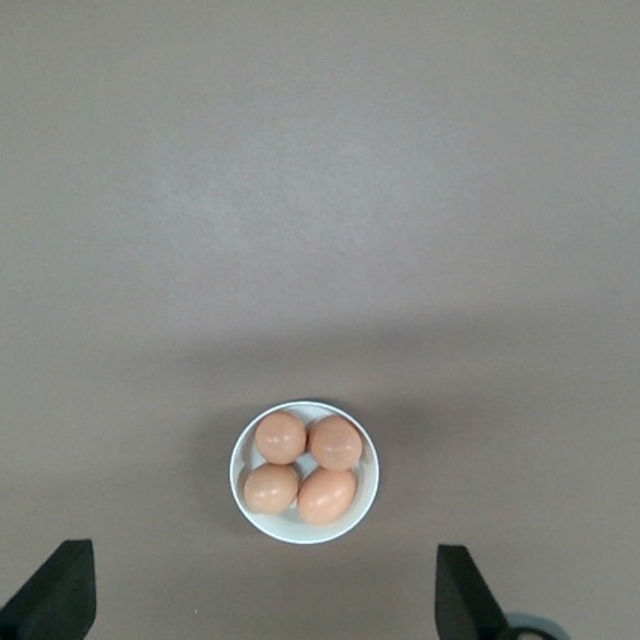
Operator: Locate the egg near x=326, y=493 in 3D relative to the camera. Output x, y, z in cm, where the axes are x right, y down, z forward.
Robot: (1.4, 11.9, 46.7)
